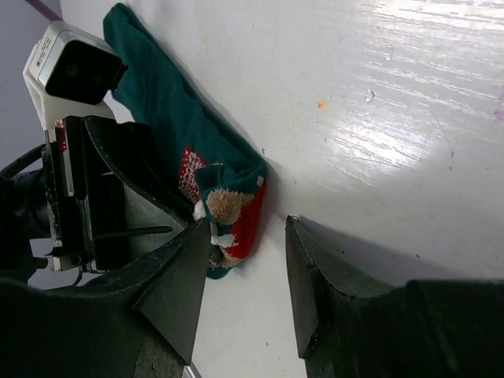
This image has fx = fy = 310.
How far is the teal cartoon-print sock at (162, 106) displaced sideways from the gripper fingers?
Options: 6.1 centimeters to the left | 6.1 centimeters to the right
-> 6.1 centimeters to the left
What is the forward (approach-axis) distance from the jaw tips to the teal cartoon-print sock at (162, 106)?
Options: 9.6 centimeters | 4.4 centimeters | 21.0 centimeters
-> 9.6 centimeters
